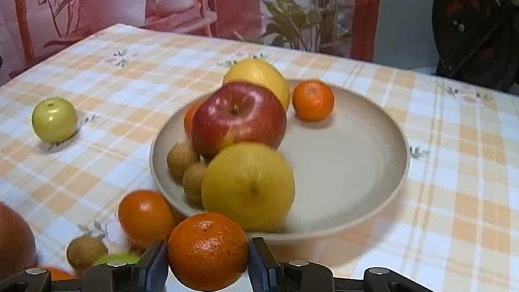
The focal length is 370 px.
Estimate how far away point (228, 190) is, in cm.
20.2
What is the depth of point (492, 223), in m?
0.205
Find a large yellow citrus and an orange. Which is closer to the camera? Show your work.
Large yellow citrus: pixel (253, 70), depth ≈ 30.4 cm
Orange: pixel (206, 247), depth ≈ 13.3 cm
Depths: 13.3 < 30.4
Closer: orange
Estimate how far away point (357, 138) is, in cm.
29.4
